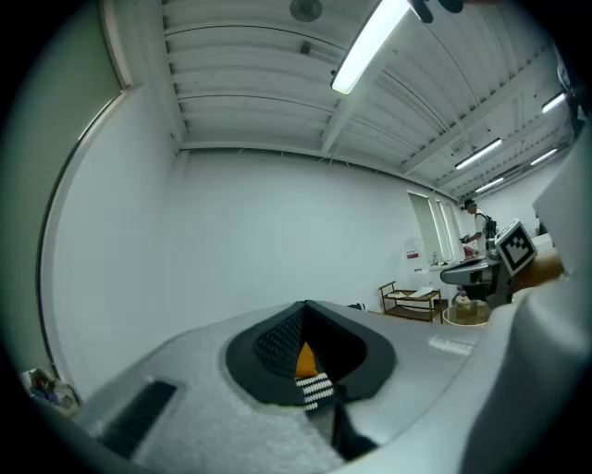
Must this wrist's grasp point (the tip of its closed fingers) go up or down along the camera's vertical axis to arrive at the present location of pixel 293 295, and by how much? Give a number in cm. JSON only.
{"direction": "down", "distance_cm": 59.9}

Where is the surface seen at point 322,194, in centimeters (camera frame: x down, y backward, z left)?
(-51.9, -182.8, -30.9)

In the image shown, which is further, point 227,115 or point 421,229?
point 421,229

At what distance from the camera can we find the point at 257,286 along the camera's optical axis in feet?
4.322

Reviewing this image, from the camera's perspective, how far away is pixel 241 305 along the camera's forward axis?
1222 mm

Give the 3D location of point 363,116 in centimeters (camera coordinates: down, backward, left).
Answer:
(-154.1, -141.3, -84.7)

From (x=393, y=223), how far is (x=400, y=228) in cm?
17.3

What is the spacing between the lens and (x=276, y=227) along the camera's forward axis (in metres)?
1.538

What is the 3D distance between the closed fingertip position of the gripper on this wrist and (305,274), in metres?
1.426

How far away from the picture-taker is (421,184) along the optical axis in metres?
2.867

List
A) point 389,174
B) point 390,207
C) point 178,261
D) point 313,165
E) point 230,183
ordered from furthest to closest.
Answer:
point 389,174 > point 390,207 > point 313,165 > point 230,183 > point 178,261

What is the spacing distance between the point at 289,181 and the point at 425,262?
2.191 m

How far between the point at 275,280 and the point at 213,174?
1463 mm

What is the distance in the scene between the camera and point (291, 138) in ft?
5.631

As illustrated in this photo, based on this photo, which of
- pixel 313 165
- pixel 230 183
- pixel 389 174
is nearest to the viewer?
pixel 230 183

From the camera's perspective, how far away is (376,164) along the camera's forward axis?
2.118 meters

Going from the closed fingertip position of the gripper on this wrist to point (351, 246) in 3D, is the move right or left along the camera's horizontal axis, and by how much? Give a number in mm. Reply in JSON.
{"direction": "right", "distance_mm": 656}

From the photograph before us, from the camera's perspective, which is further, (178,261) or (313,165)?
(313,165)

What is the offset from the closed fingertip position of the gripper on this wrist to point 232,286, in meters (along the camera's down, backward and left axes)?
(0.472, -1.141, 0.667)

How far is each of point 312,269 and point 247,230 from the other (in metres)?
0.825

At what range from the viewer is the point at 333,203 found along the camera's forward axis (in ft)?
6.044

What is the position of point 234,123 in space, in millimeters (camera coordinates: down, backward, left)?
(-1369, -1379, 808)

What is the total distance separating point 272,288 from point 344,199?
1504mm

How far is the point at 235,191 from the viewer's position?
4.970ft

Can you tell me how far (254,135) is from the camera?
157.0 cm

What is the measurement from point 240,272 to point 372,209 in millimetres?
2025
